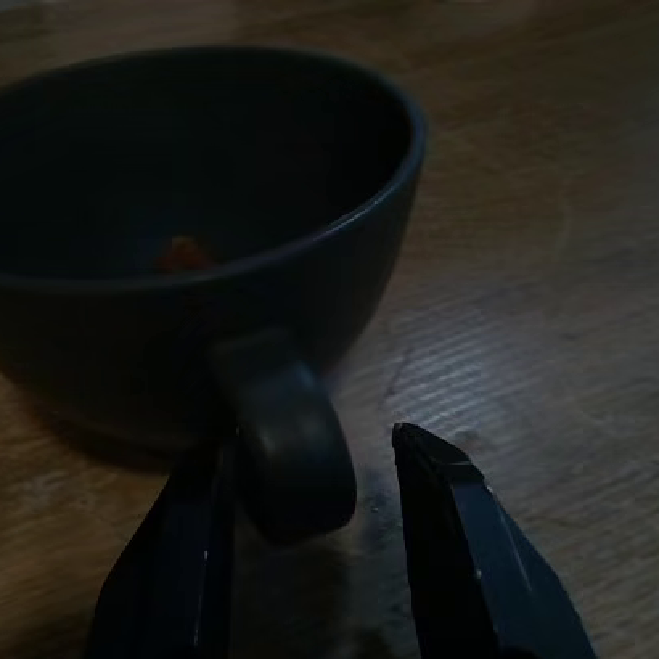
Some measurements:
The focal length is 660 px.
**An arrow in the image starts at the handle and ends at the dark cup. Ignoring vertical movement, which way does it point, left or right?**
left

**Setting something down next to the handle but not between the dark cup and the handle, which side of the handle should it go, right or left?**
right

